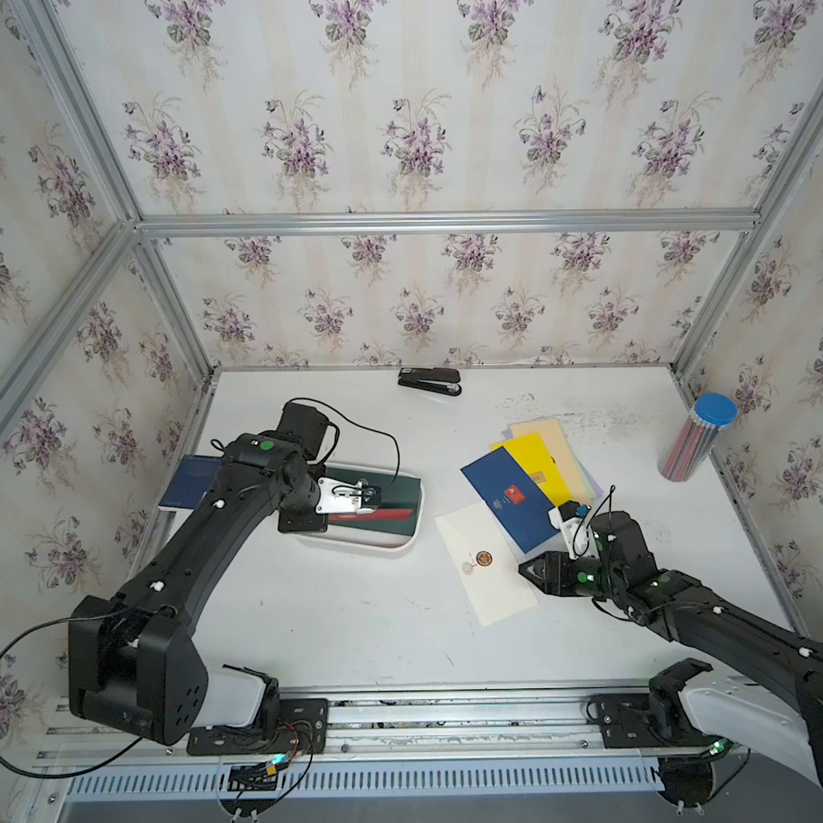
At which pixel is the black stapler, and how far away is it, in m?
(441, 380), 1.183 m
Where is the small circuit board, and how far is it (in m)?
(252, 774), 0.716 m
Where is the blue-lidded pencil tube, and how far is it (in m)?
(686, 448), 0.953 m
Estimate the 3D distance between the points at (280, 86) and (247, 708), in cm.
91.4
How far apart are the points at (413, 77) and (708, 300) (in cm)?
78.2
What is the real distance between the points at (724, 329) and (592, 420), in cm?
36.2
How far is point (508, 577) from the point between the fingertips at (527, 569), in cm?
5.4
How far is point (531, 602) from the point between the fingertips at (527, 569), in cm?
6.5
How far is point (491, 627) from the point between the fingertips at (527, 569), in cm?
11.4
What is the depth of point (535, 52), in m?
0.79
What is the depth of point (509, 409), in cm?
116.3
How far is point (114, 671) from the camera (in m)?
0.43
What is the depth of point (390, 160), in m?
0.91
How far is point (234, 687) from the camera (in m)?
0.58
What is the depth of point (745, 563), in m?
0.94
